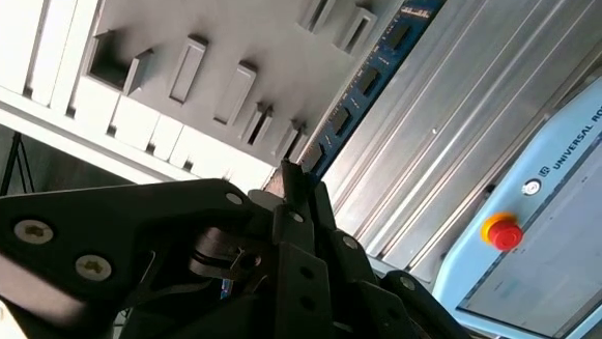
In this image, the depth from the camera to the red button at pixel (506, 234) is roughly 38.7 cm.
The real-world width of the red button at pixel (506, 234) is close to 2.8 cm.
